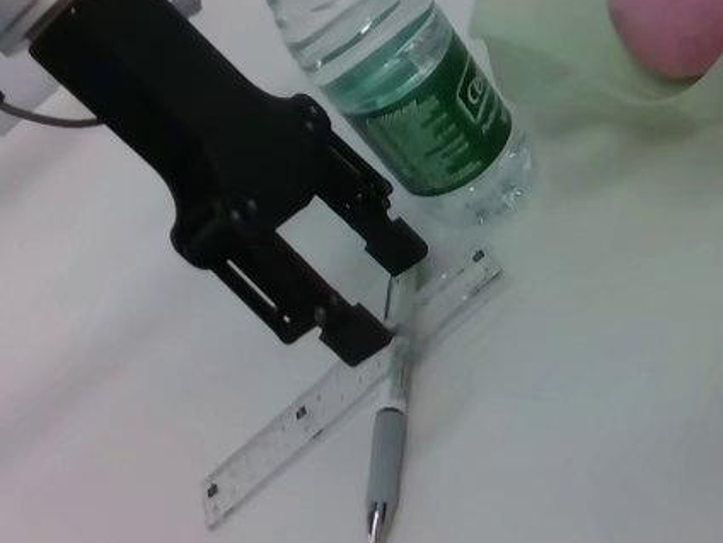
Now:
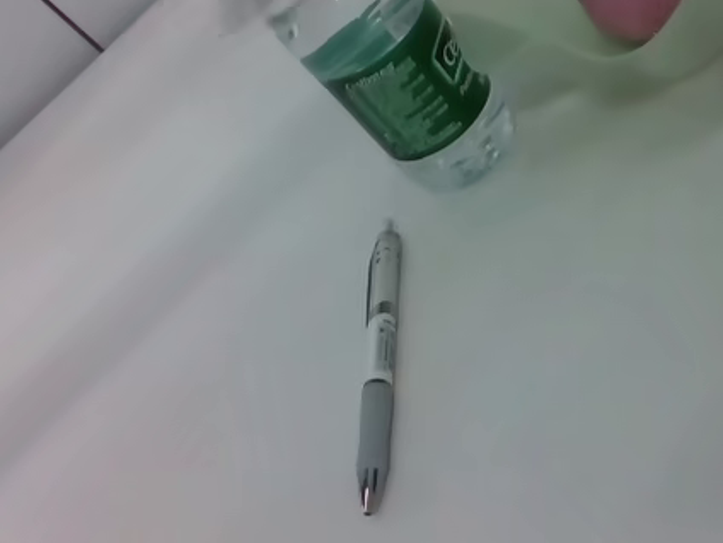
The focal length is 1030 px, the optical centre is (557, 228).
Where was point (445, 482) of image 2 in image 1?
[454, 523]
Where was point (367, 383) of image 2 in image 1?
[380, 411]
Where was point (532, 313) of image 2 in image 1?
[552, 353]
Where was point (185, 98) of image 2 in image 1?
hidden
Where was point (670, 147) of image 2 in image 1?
[703, 192]
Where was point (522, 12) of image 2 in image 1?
[559, 39]
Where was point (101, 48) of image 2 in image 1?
hidden
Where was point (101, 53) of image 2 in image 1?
hidden
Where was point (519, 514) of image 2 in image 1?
out of view
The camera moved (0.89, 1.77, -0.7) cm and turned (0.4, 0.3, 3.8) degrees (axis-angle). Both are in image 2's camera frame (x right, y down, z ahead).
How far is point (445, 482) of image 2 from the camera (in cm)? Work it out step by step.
In image 1: (454, 523)
Lens distortion: small
Corrected for the turn = (454, 523) rotated by (-0.4, -0.3, -3.8) degrees = (468, 537)
Parallax in y = 537 − 482 = 55 px
Pixels from centre = 537 − 228 = 309 px
Depth = (focal length × move down − pixels from centre × move ahead) / parallax = (1030 × 1.77 − 309 × (-0.7)) / 55 = (1823.1 − (-216.3)) / 55 = 2039.4 / 55 = 37.1 cm
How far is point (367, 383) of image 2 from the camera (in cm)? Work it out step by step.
In image 1: (380, 411)
Lens distortion: small
Corrected for the turn = (380, 411) rotated by (-0.4, -0.3, -3.8) degrees = (387, 430)
Parallax in y = 430 − 383 = 47 px
Pixels from centre = 430 − 228 = 202 px
Depth = (focal length × move down − pixels from centre × move ahead) / parallax = (1030 × 1.77 − 202 × (-0.7)) / 47 = (1823.1 − (-141.4)) / 47 = 1964.5 / 47 = 41.8 cm
